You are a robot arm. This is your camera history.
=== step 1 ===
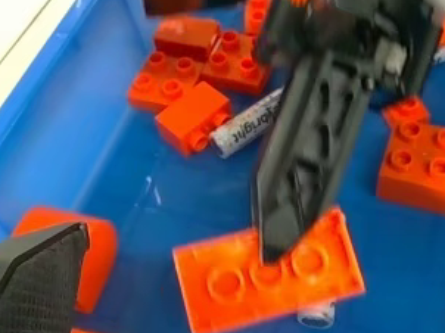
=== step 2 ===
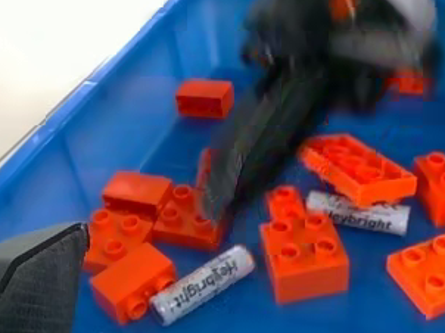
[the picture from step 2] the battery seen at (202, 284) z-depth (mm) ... 229
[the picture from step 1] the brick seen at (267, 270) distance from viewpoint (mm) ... 178
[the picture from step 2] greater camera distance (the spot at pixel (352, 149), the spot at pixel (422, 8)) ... spot at pixel (352, 149)
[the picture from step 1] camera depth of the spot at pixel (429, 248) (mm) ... 223
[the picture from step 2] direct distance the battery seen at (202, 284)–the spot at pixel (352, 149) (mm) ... 102
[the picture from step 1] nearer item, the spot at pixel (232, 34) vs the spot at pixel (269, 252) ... spot at pixel (269, 252)
